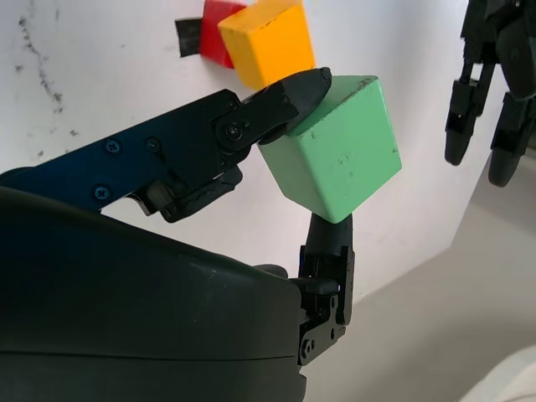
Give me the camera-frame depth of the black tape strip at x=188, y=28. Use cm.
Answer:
28.6
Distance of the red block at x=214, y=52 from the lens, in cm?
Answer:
27.4
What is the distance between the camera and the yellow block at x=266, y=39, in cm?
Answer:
21.6
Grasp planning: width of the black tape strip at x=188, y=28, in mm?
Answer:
19
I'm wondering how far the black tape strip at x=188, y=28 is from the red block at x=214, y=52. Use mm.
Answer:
38
